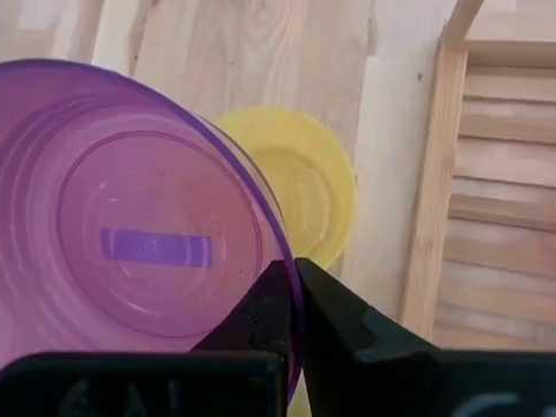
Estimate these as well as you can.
3D dist the point at x=466, y=227 to the point at x=432, y=65	11.5cm
the point at x=432, y=65 depth	26.8cm
depth at the point at x=392, y=211	25.5cm
the point at x=292, y=123 rearward offset from the point at x=175, y=143	12.6cm
lens-to-point at x=243, y=232 distance	12.4cm
depth of the point at x=466, y=227	24.3cm
the point at x=67, y=243 camera range	13.0cm
Distance (the point at x=292, y=123, the point at x=175, y=143)	13.7cm
